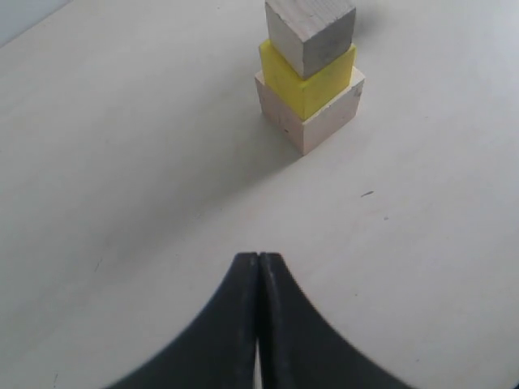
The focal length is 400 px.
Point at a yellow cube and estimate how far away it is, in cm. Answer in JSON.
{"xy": [305, 96], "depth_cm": 34.6}
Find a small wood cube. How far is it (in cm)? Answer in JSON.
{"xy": [306, 134], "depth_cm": 41.1}
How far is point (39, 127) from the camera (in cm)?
50.9
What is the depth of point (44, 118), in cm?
51.3
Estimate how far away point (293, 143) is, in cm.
45.7
